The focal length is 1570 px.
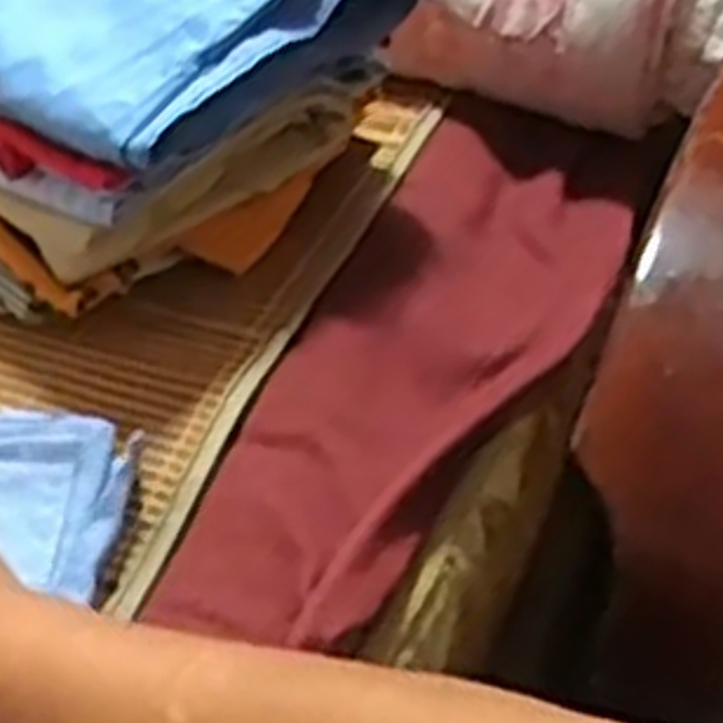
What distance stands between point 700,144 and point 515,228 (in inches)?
5.74

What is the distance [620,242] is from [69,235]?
26.2 centimetres

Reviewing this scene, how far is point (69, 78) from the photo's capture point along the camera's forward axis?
62.7 cm

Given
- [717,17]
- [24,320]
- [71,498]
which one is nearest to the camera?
[71,498]

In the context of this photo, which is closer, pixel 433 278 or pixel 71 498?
pixel 71 498

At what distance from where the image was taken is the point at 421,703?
443mm

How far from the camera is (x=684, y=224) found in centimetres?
60.6

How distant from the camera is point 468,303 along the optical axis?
69.9 centimetres

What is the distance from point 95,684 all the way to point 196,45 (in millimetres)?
262

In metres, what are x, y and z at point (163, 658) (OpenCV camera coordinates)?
(-0.060, 0.089, 0.478)

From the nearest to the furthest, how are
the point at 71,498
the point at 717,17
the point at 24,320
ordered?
1. the point at 71,498
2. the point at 24,320
3. the point at 717,17

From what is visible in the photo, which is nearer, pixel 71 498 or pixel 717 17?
pixel 71 498

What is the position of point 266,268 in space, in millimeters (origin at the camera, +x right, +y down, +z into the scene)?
(-42, -41, 697)

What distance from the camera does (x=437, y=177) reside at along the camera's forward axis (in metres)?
0.754

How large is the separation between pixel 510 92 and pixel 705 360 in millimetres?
265

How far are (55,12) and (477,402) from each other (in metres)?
0.244

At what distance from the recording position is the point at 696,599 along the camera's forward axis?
555 millimetres

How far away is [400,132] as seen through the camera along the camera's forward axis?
2.544 feet

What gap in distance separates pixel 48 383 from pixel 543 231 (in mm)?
252

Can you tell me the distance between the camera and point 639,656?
0.567 meters

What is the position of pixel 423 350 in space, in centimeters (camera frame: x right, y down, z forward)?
(2.6, -0.5, 67.5)

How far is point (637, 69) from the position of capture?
0.753 metres
